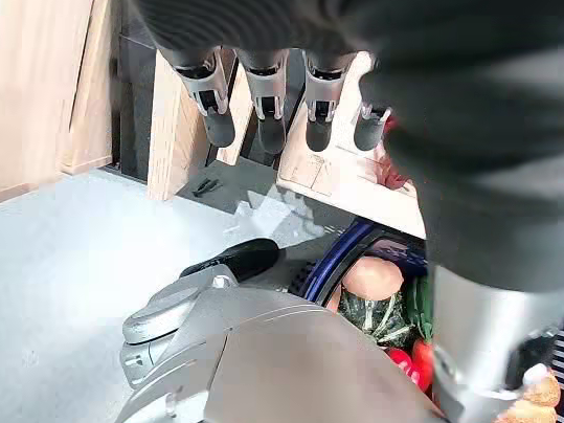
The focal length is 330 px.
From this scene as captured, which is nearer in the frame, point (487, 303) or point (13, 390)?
point (487, 303)

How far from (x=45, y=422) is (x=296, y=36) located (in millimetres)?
874

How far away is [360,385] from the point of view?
9.9 centimetres

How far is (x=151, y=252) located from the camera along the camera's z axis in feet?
2.220

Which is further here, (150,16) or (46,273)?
(46,273)

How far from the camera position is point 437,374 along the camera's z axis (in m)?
0.084

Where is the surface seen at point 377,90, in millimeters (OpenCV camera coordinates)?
(18, -22, 61)

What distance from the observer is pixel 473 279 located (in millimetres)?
60

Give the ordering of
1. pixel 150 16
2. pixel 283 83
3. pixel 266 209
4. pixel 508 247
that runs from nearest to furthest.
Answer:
pixel 508 247, pixel 150 16, pixel 283 83, pixel 266 209

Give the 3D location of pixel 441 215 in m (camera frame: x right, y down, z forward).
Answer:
(0.029, 0.001, 0.059)

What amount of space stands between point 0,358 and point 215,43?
2.768ft

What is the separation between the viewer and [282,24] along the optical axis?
0.243ft

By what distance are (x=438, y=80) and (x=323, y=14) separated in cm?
2.6

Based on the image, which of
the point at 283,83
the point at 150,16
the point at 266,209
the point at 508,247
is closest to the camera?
the point at 508,247

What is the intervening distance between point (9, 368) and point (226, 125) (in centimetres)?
78.3

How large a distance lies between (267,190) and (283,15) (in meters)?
0.520

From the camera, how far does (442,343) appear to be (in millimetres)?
76

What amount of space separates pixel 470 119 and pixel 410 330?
483mm

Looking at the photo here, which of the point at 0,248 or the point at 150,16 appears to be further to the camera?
the point at 0,248

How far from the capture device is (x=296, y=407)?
0.091m

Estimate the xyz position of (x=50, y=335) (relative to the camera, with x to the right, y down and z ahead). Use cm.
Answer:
(-45.7, 24.7, 66.5)

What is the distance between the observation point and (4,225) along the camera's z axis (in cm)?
65.1

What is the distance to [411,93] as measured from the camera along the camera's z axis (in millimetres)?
53
